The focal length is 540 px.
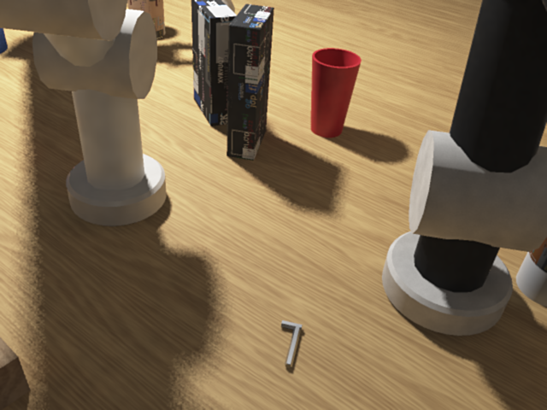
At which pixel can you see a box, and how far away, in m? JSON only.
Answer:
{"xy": [249, 79], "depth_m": 0.660}

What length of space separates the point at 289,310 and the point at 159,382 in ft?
0.461

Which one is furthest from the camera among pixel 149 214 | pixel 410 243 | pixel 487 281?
pixel 149 214

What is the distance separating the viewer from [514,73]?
406mm

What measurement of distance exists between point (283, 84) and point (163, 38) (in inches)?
11.20

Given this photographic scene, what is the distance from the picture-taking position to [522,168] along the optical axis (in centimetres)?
43.9

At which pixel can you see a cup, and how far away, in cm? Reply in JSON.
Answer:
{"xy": [332, 89], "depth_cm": 73.6}

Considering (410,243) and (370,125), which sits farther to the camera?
(370,125)

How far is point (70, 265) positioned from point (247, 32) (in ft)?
1.064

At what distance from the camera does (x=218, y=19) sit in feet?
2.299

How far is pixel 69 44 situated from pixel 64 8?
6.6 centimetres

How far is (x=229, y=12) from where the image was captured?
2.352 feet

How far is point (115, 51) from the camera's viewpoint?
0.491 metres

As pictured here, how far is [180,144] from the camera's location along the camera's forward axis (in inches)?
29.53

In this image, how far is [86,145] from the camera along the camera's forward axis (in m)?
0.571

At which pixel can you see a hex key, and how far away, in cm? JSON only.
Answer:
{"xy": [293, 341], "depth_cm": 49.1}

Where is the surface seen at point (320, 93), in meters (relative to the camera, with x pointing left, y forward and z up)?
(-0.066, 0.747, 0.154)

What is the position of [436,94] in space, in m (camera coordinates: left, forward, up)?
(-0.281, 0.931, 0.191)

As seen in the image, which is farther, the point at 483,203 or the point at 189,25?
the point at 189,25

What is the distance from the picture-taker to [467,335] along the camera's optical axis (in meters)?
0.512
